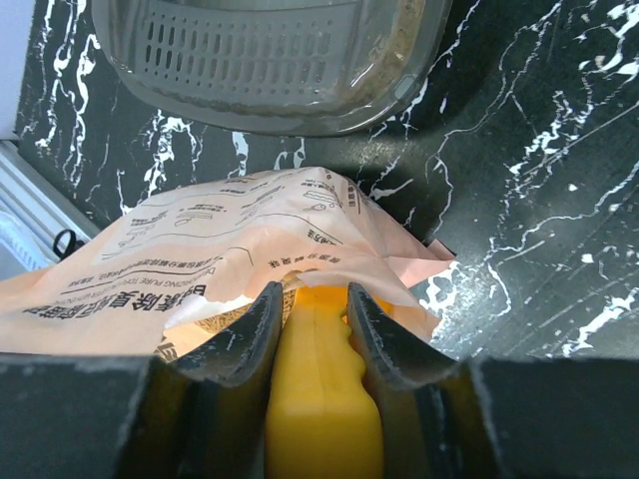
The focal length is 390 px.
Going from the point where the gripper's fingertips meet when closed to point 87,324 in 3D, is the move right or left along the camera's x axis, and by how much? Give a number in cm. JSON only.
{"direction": "left", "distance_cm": 10.1}

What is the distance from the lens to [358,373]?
3.43 inches

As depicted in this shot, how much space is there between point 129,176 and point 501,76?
1.241 feet

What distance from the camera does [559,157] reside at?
0.255 meters

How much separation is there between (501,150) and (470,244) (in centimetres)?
7.1

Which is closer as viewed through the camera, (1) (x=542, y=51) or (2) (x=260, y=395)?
(2) (x=260, y=395)

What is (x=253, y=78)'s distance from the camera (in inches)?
9.70

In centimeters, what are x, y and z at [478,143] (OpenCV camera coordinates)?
(11.0, -7.1, 27.4)

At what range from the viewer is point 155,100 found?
29.2 centimetres

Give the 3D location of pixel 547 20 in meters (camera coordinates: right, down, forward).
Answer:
(0.141, -0.140, 0.243)

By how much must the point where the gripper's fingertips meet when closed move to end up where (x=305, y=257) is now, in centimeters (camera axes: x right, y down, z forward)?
(-0.7, -1.3, 3.5)

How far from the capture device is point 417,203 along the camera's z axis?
30.2 cm

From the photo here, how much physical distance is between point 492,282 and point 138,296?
23.8cm

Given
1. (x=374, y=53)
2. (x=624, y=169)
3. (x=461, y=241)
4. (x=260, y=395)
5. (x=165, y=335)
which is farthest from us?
(x=461, y=241)

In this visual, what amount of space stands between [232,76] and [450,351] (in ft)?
0.858

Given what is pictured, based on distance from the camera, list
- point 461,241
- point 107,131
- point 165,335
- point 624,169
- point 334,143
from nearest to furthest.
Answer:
point 165,335
point 624,169
point 461,241
point 334,143
point 107,131

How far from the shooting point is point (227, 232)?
0.214m

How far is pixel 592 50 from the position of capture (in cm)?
23.7

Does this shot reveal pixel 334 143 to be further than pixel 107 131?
No

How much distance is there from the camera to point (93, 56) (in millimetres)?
418

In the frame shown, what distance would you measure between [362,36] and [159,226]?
15.9 centimetres

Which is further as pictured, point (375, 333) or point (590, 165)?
point (590, 165)

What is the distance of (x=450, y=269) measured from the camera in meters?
0.301

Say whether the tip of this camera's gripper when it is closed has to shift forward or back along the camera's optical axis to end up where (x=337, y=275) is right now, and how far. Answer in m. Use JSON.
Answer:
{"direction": "forward", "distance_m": 0.025}

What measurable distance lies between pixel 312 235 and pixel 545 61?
19.3cm

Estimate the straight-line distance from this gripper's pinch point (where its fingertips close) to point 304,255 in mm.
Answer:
39

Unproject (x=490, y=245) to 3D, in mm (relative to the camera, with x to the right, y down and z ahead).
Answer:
(122, 2, 285)
